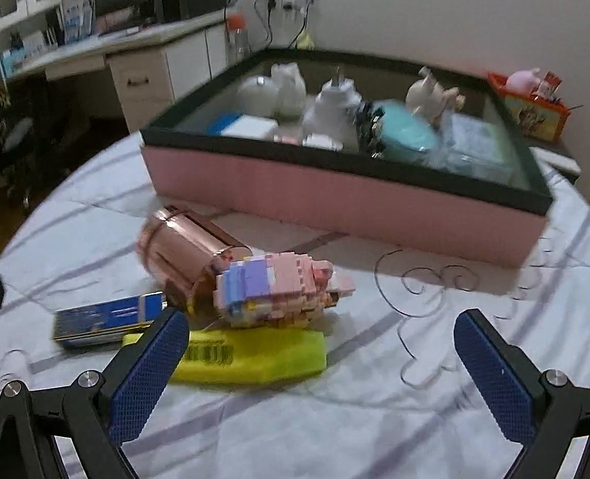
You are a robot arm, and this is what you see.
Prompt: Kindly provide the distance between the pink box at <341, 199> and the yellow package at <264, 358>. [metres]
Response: Going straight from the pink box at <341, 199> to the yellow package at <264, 358> covers 0.099 m.

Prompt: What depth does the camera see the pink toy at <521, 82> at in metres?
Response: By my estimate, the pink toy at <521, 82> is 0.822 m from the camera.

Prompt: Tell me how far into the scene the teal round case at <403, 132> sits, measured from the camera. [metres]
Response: The distance from the camera to the teal round case at <403, 132> comes out to 0.220 m.

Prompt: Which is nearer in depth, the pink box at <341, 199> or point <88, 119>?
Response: Between the pink box at <341, 199> and point <88, 119>, the lens is nearest to the pink box at <341, 199>.

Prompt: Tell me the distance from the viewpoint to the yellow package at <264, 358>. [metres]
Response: The camera depth at the yellow package at <264, 358> is 0.134 m.

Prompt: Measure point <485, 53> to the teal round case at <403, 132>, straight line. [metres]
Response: As the crow flies, point <485, 53> to the teal round case at <403, 132> is 1.158 m.

